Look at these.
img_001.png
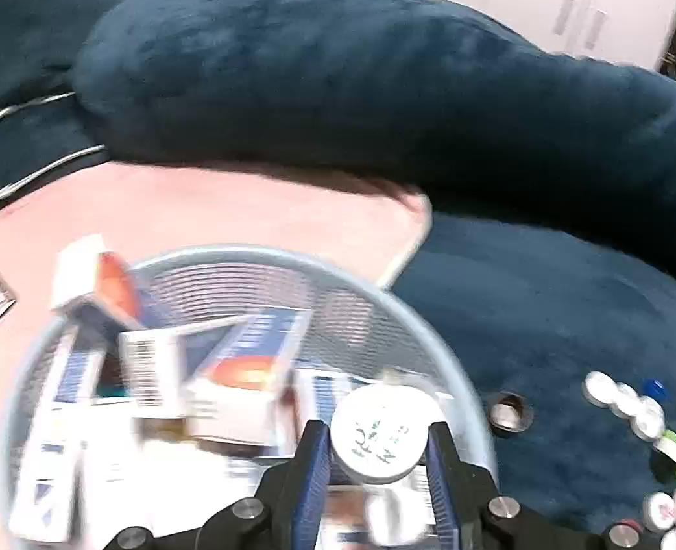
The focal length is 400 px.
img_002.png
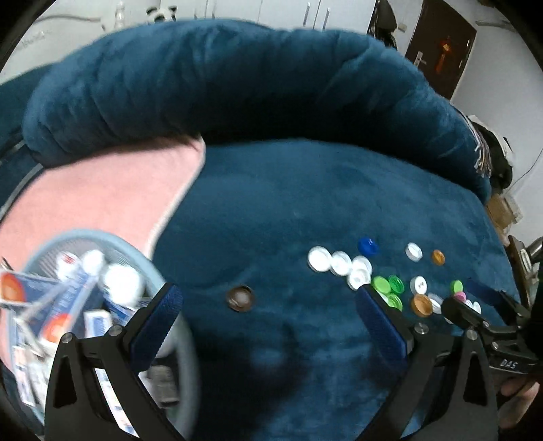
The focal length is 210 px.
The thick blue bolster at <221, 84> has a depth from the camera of 0.309 metres.
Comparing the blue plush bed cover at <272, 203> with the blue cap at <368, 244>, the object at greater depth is the blue plush bed cover.
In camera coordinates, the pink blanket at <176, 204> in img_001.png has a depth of 0.454 metres.
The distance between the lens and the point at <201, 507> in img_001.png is 0.133 metres.
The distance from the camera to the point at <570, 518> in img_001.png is 0.208 metres.
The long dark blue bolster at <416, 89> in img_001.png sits 0.445 metres from the camera.
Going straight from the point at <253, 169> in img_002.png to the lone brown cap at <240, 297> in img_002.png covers 0.258 metres.
